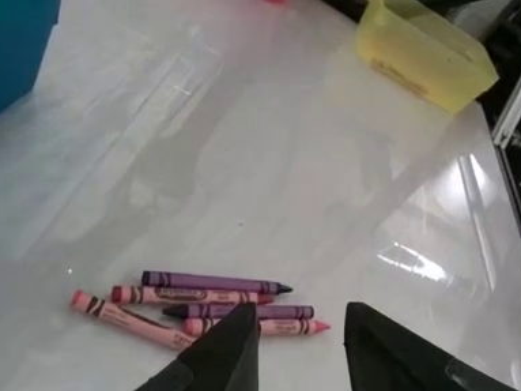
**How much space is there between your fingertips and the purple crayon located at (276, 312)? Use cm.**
~14.7cm

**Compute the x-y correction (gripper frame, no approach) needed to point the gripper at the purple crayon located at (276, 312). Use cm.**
left 0.1cm, down 6.6cm

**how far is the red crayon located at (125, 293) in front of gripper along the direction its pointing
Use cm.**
~10.1cm

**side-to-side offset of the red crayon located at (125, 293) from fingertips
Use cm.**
left 7.8cm

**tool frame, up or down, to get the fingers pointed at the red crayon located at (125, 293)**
down

